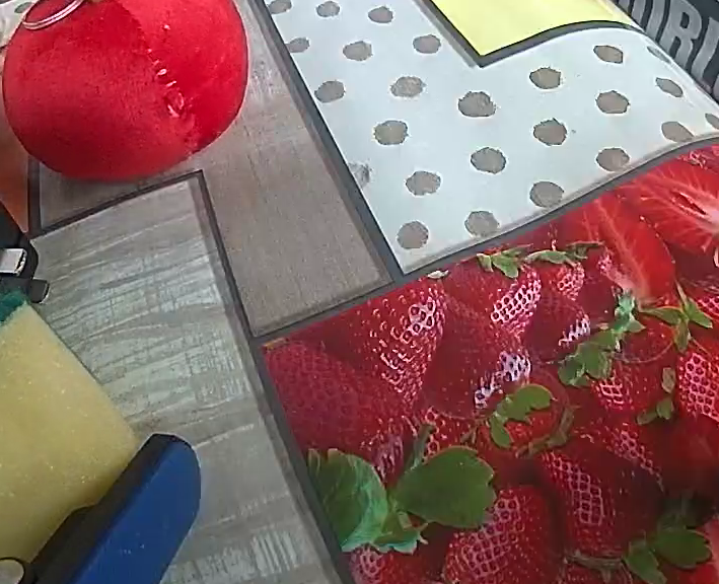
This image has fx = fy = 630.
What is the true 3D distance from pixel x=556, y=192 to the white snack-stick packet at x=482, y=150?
I can't tell, because I don't see any white snack-stick packet.

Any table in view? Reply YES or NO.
YES.

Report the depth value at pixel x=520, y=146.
The estimated depth of pixel x=520, y=146 from the camera is 15.3 cm.

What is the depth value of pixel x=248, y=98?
The camera sees pixel x=248, y=98 at a depth of 18.0 cm.

